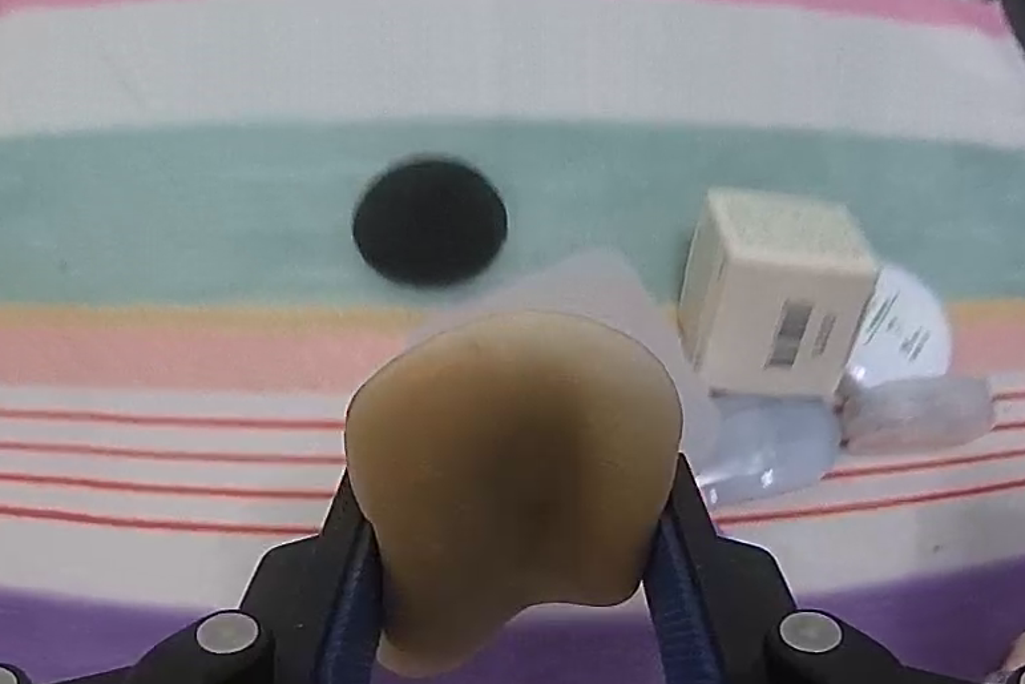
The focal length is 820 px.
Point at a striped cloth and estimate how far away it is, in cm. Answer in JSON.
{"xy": [118, 572], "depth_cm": 23.4}
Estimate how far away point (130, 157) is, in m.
0.31
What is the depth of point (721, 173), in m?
0.33
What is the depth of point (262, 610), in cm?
8.5
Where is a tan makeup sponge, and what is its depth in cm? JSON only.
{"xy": [511, 479], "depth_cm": 9.9}
